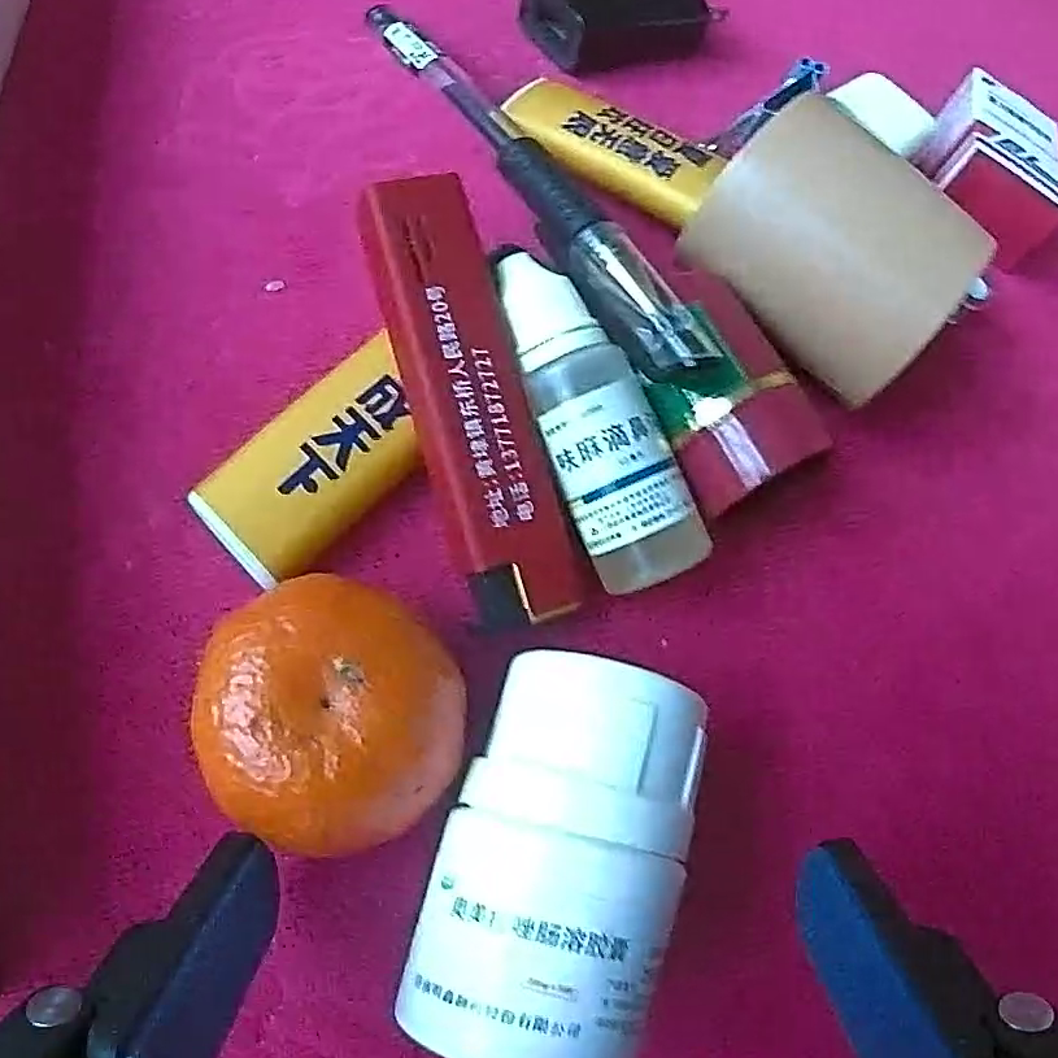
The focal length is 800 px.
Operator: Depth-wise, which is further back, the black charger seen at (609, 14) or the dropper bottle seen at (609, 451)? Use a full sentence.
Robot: From the camera's viewpoint, the farther of the black charger seen at (609, 14) and the dropper bottle seen at (609, 451) is the black charger.
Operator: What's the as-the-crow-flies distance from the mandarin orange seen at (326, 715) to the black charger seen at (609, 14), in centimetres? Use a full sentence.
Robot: The mandarin orange seen at (326, 715) and the black charger seen at (609, 14) sit about 17.9 centimetres from each other.
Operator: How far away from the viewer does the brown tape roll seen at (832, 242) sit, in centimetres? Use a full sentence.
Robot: The brown tape roll seen at (832, 242) sits 12.4 centimetres from the camera.
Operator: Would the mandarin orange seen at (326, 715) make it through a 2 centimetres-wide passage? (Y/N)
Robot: N
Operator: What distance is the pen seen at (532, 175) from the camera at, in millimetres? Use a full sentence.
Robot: The range from the camera to the pen seen at (532, 175) is 141 millimetres.
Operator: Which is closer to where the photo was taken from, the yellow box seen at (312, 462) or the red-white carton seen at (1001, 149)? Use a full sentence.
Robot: Weighing the yellow box seen at (312, 462) against the red-white carton seen at (1001, 149) for camera distance, the nearer is the yellow box.
